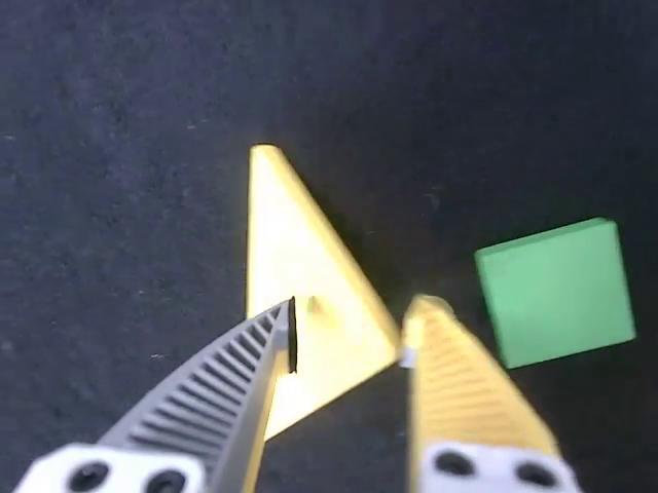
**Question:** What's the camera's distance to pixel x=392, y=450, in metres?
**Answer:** 0.142

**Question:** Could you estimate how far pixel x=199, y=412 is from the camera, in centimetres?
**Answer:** 8.7

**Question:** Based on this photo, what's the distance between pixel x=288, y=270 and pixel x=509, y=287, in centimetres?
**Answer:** 5.8

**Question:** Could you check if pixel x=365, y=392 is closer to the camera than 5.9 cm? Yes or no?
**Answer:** No

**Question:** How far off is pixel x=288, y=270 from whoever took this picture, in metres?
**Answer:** 0.127

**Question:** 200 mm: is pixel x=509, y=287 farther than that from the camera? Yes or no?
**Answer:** No

